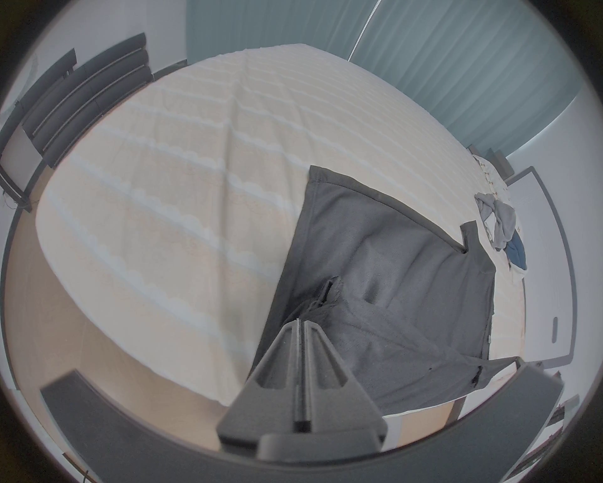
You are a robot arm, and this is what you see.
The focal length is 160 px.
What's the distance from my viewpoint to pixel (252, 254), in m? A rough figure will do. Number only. 0.16
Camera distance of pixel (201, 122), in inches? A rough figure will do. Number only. 8
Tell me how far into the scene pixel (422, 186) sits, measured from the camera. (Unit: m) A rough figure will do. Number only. 0.30
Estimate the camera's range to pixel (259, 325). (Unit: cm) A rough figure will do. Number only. 14
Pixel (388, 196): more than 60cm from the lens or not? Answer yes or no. no
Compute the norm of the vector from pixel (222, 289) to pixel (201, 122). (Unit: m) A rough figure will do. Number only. 0.25
